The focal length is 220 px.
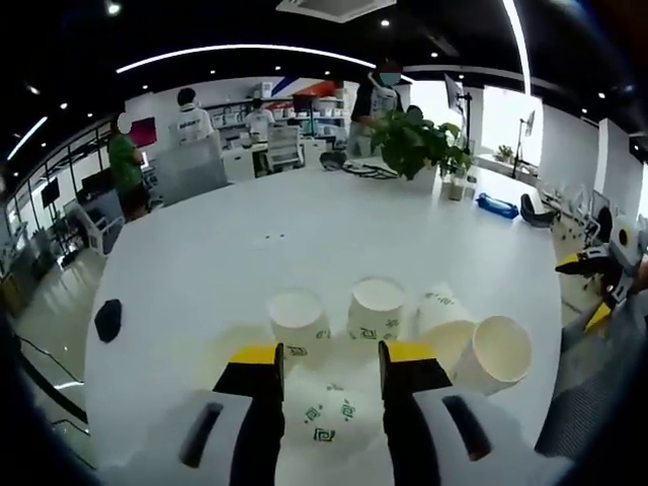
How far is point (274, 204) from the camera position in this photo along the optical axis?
0.669 m

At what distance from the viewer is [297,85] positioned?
451.0 centimetres

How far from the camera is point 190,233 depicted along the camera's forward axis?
0.523 metres

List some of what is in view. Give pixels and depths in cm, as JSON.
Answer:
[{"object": "paper cup", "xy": [326, 417], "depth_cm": 12.3}, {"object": "potted plant", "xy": [413, 147], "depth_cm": 62.2}]

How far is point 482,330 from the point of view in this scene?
0.151 meters

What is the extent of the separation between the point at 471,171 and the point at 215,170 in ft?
5.840

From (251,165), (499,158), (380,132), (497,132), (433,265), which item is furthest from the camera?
(497,132)

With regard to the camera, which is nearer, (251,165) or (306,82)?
(251,165)

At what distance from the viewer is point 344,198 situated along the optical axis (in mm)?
689

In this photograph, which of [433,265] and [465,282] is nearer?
[465,282]

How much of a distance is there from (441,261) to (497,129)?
5383 millimetres

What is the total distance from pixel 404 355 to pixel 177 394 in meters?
0.269

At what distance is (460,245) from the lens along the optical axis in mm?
432

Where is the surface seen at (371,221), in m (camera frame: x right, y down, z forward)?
(0.105, -0.059, 0.541)

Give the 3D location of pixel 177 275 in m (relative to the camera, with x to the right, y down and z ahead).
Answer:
(-0.314, 0.065, 0.361)

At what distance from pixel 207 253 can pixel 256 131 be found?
3534 mm

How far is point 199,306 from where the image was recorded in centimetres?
29.7

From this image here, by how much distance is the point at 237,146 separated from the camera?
362.4cm
